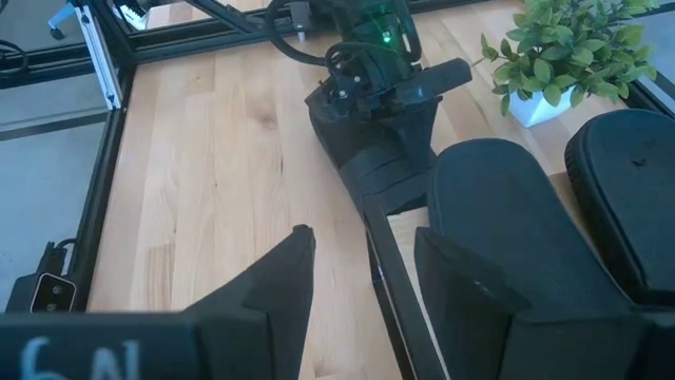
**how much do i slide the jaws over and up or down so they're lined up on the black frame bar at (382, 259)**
1.6 cm to the right, 4.8 cm down

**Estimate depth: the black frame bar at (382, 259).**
19.2 cm

